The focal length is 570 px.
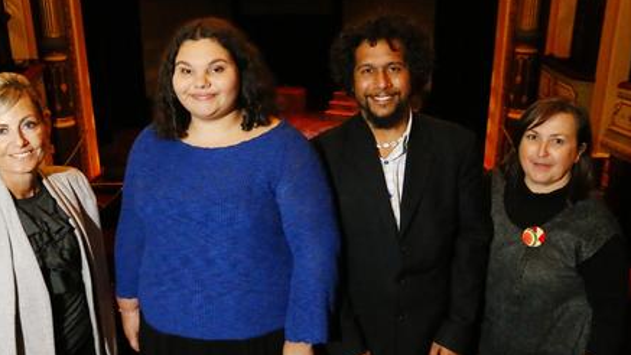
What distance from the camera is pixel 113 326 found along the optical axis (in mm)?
1516

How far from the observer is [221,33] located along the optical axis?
1.22 meters

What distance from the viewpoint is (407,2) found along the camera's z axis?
931 cm

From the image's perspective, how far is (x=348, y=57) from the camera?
1.49 meters

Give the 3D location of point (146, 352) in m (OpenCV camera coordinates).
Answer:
(-0.43, 0.44, 1.41)

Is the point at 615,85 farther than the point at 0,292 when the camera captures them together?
Yes

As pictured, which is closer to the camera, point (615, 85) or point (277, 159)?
point (277, 159)

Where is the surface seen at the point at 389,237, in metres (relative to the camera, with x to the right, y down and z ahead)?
(0.18, 0.15, 1.39)

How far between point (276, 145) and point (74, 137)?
671 cm

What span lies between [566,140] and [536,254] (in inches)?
10.6

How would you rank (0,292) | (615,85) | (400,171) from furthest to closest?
(615,85)
(400,171)
(0,292)

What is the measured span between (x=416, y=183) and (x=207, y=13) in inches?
379

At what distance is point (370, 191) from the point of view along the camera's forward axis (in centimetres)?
138

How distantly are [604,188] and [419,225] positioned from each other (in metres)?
5.61

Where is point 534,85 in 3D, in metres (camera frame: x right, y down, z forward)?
(2.72, -1.14, 7.30)

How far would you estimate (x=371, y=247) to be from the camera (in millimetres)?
1405

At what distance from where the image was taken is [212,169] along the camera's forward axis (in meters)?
1.23

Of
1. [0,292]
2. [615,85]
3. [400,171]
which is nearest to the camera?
[0,292]

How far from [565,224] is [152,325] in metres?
0.99

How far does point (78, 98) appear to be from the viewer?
728 centimetres

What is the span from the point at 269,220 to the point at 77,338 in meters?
0.62

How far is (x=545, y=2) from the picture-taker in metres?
7.46

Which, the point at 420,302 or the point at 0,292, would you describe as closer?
the point at 0,292
